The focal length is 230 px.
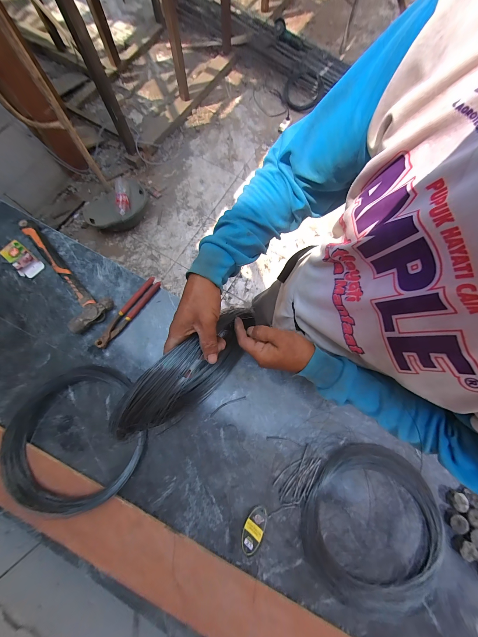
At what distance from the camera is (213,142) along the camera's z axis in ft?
5.395

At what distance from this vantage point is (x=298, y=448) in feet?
1.799

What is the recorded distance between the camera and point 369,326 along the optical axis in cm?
26.3

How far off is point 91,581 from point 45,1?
2768 mm

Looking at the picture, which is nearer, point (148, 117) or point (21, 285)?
point (21, 285)

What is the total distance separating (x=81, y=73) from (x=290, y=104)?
1.447 meters

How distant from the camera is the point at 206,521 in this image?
50.9 centimetres

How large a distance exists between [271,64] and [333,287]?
235.6 centimetres

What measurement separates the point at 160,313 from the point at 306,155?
18.53 inches

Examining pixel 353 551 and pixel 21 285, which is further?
pixel 21 285

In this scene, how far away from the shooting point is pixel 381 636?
463mm

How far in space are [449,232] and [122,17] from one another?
101.33 inches

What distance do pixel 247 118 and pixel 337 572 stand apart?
2432 millimetres

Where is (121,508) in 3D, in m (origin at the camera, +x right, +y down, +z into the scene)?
(-0.259, 0.418, 0.506)

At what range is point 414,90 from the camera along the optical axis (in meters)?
0.186

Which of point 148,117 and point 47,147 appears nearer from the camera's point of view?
point 47,147

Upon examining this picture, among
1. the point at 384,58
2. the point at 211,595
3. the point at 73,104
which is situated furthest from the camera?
the point at 73,104

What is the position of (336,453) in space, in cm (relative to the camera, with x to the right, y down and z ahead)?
(22.8, 31.8, 54.0)

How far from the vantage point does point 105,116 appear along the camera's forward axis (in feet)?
4.709

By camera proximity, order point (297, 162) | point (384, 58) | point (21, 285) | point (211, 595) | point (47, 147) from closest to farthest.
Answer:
1. point (384, 58)
2. point (297, 162)
3. point (211, 595)
4. point (21, 285)
5. point (47, 147)

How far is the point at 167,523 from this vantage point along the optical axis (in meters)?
0.504

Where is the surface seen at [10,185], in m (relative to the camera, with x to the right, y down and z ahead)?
(-1.227, -0.718, 1.235)

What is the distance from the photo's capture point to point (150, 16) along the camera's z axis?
1492 mm
